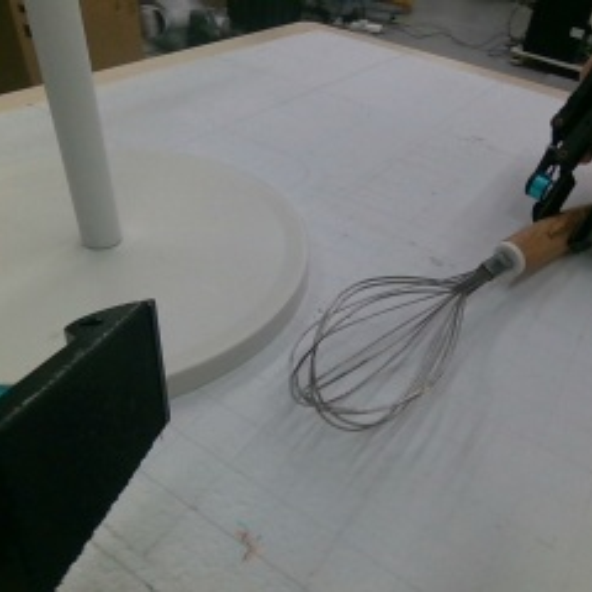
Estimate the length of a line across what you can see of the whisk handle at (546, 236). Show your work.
Physical span ≈ 2.4 cm
Edge pixels: (538, 220), (556, 256)
Span in pixels = √((556 - 538)² + (256 - 220)²) = 40 px
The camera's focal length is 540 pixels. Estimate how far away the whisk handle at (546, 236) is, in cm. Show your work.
Distance from the camera = focal length · physical span / span in pixels = 540 · 2.4 / 40 = 32.4 cm
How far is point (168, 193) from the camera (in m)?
0.314
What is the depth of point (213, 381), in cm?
22.4
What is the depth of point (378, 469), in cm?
20.2
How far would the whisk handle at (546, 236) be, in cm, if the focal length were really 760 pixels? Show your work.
Distance from the camera = focal length · physical span / span in pixels = 760 · 2.4 / 40 = 45.6 cm
